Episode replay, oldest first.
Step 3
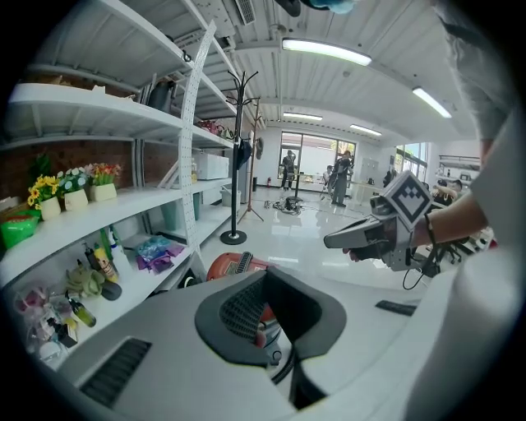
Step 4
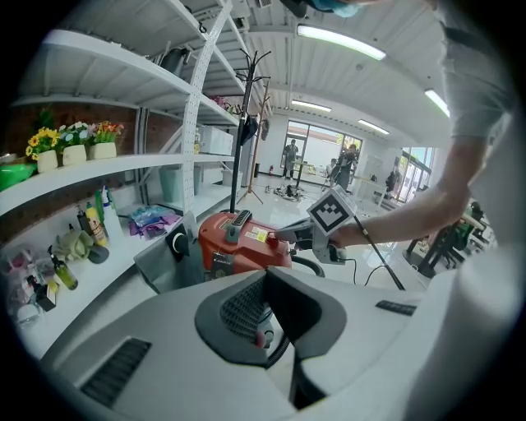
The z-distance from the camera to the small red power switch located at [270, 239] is 0.34m.
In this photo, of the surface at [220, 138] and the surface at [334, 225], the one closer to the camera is the surface at [334, 225].
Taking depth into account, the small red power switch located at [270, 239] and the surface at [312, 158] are 4.93m apart.
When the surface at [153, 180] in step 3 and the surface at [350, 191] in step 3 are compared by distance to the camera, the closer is the surface at [153, 180] in step 3.
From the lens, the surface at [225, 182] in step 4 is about 1.78m away.
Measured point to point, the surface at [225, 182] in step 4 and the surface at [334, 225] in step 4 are 1.78m apart.
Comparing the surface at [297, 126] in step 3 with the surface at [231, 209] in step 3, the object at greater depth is the surface at [297, 126] in step 3.
